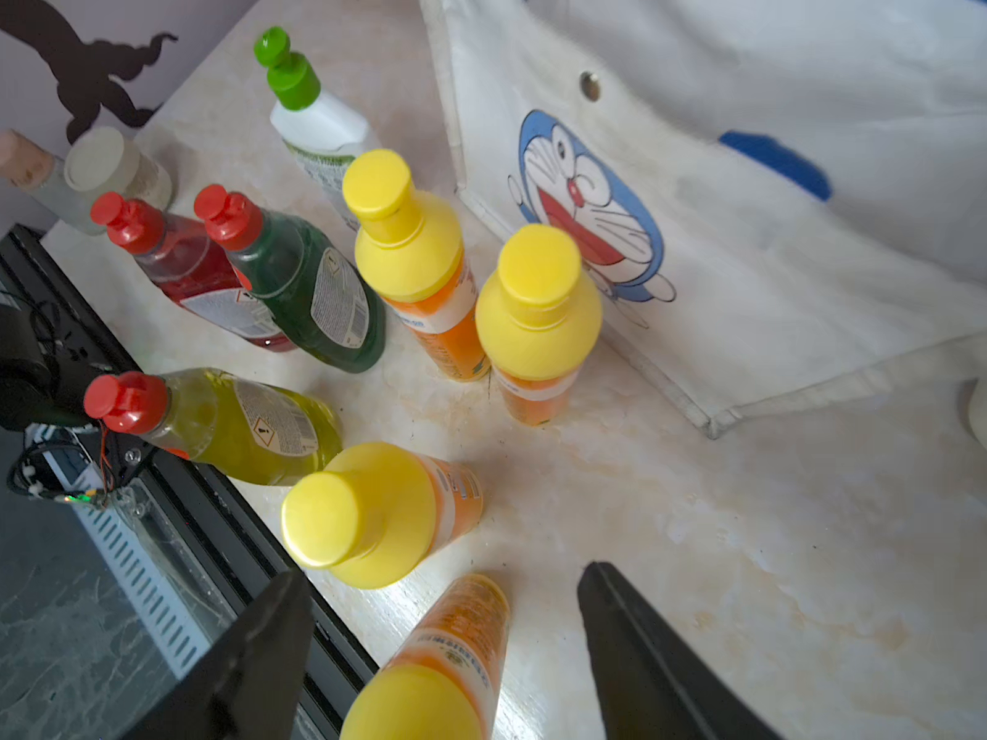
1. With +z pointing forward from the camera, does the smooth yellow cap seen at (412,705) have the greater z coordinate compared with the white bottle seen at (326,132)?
no
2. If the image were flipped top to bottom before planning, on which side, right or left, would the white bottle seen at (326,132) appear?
left
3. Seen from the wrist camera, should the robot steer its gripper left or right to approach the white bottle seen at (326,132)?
left
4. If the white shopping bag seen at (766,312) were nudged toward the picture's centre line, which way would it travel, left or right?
left
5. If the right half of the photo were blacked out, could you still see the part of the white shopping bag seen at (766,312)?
no
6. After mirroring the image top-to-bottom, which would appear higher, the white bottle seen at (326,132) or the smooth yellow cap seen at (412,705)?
the smooth yellow cap
